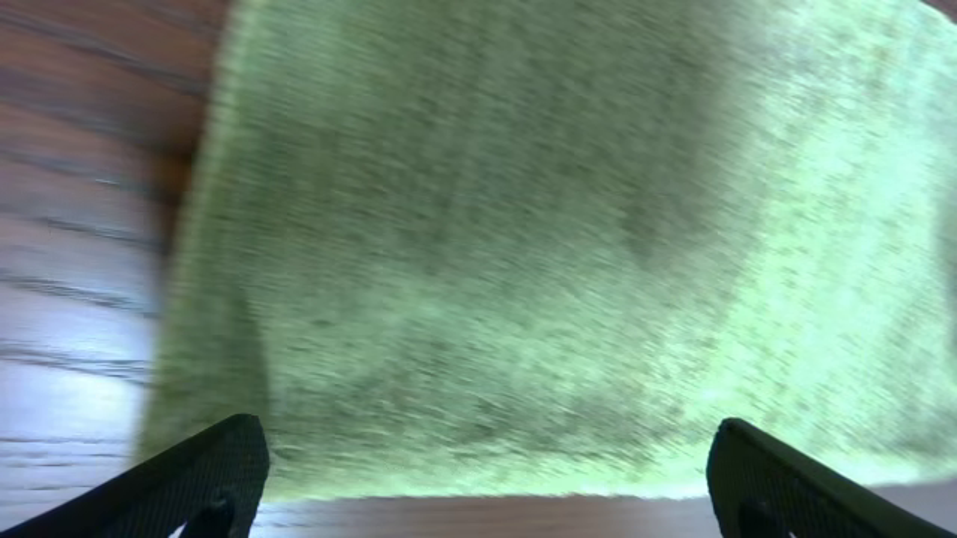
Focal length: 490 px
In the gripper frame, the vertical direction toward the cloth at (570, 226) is up.
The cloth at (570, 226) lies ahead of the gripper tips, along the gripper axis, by 2.1 inches.
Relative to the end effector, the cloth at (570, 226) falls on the right.
